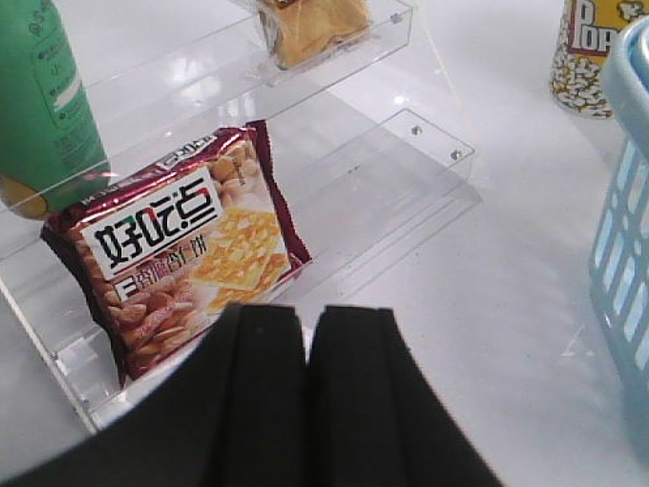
Question: Point to a maroon cracker packet, then give the depth in inches.
Answer: (186, 242), 15.0 inches

Question: Locate a green bottle with one point.
Answer: (11, 67)

